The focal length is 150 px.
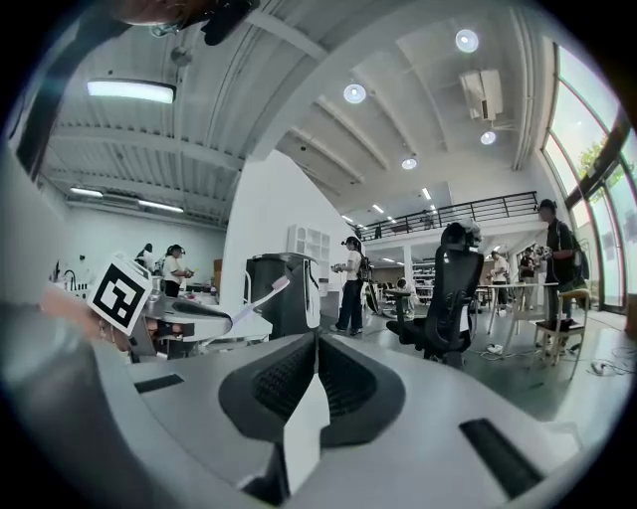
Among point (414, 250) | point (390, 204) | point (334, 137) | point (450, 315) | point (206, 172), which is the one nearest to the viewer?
point (450, 315)

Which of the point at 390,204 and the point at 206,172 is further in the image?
the point at 390,204

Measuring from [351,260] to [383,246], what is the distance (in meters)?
4.775

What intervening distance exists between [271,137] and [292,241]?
1831 millimetres

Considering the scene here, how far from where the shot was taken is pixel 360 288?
220.6 centimetres

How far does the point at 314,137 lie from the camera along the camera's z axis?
15.356ft

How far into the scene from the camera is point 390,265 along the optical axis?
23.337 ft

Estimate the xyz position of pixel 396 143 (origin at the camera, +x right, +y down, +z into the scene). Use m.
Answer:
(3.047, -4.525, 4.706)

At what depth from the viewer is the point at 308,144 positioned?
4735mm

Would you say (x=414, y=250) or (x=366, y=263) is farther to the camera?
(x=414, y=250)

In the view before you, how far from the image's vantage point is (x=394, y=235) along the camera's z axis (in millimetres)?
6057

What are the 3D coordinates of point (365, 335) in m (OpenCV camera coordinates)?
(0.682, 1.146, 2.021)

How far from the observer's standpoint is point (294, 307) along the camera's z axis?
1.444 metres

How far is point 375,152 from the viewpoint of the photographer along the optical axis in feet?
16.813

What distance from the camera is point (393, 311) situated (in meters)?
3.421

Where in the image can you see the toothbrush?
(277, 288)

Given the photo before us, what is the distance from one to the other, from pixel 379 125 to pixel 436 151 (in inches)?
105.46

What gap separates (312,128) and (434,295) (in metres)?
6.003
